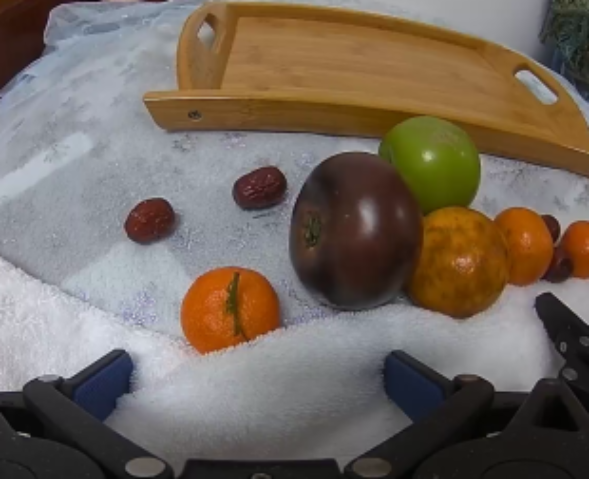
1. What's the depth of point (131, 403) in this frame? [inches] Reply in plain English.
About 4.5 inches.
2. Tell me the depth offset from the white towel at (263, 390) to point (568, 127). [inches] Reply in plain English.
Just about 6.3 inches.
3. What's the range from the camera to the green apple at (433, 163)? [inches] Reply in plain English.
Approximately 7.1 inches.
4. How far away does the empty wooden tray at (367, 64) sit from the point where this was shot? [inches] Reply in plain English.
Close to 12.6 inches.
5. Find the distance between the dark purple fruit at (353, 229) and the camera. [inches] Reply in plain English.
I'd estimate 5.5 inches.
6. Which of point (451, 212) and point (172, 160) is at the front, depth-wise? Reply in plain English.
Point (451, 212) is closer.
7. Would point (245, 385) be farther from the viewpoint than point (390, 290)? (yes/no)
no
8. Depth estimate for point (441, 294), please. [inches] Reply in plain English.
Approximately 6.2 inches.
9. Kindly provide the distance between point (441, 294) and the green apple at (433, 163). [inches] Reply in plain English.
Estimated: 2.5 inches.
